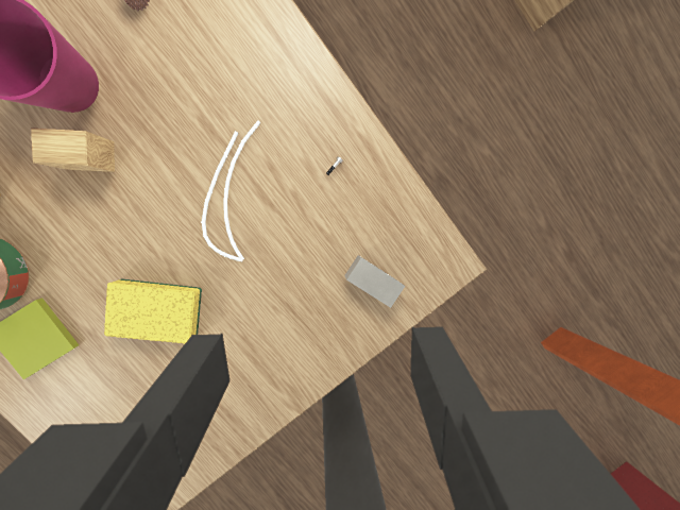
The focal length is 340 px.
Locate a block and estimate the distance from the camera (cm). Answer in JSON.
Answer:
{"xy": [374, 281], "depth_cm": 38.3}

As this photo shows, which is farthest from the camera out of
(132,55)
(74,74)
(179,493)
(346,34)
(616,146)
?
(616,146)

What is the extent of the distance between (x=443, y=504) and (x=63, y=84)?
1837 millimetres

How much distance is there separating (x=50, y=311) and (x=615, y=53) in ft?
6.147

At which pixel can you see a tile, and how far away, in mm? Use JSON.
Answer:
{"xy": [34, 338], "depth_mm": 383}

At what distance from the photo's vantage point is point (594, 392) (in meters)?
1.455

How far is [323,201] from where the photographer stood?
398mm

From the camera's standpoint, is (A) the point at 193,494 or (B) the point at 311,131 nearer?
(B) the point at 311,131

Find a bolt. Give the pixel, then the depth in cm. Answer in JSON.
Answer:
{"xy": [335, 165], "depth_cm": 38.7}

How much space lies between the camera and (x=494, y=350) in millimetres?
1401

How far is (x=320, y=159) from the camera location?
39.2cm

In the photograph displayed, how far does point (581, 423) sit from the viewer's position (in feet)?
4.815

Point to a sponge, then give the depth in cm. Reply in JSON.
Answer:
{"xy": [152, 310], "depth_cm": 37.2}

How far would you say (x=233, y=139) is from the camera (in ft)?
1.244

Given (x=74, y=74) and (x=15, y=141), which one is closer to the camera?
(x=74, y=74)

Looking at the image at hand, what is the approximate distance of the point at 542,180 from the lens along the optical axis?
1335 millimetres

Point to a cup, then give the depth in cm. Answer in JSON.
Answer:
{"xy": [34, 63], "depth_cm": 34.9}

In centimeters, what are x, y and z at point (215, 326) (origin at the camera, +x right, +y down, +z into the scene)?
(-15.1, 8.7, 40.5)

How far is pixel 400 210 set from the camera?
406 millimetres

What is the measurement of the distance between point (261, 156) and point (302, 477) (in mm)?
1457

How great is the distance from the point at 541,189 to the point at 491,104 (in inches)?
15.34

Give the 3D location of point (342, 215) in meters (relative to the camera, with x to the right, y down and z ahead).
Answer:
(0.003, -0.048, 0.401)
